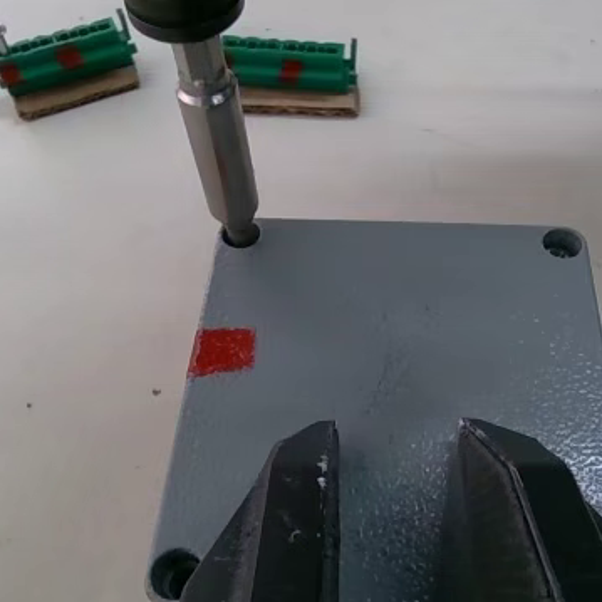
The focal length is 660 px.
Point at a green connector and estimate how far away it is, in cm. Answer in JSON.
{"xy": [262, 62], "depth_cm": 22.6}
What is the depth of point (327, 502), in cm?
7.5
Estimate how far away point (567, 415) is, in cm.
10.7
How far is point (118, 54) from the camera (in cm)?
23.3
